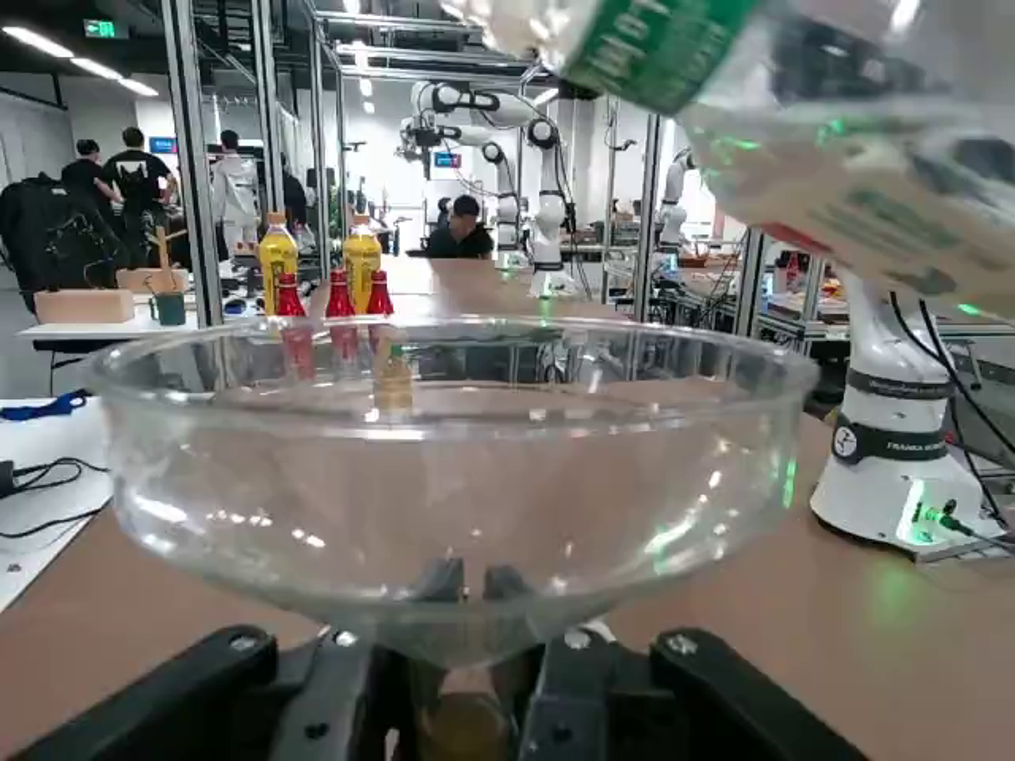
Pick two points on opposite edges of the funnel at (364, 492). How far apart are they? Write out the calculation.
Physical size ≈ 10.6 cm
Edge pixels: (116, 492), (790, 492)
Size in pixels = 790 - 116 = 674 px
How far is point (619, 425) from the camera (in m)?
0.08
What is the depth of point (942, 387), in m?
0.71
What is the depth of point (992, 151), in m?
0.15
